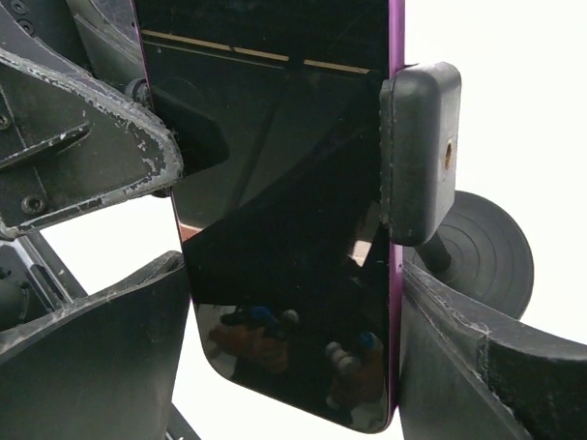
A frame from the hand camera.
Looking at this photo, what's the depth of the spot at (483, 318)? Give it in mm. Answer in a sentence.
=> The distance from the camera to the spot at (483, 318) is 89 millimeters.
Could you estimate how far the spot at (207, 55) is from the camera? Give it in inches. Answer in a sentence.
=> The z-distance from the camera to the spot at (207, 55) is 3.9 inches.
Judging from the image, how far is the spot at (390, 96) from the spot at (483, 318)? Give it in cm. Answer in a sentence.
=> A straight line from the spot at (390, 96) to the spot at (483, 318) would be 5.1 centimeters long.
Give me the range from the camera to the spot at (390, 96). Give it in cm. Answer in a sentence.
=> Seen from the camera, the spot at (390, 96) lies at a depth of 8.3 centimeters.
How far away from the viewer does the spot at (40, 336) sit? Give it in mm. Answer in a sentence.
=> The spot at (40, 336) appears at a camera distance of 74 millimeters.
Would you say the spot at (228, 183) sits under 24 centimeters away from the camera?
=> Yes.
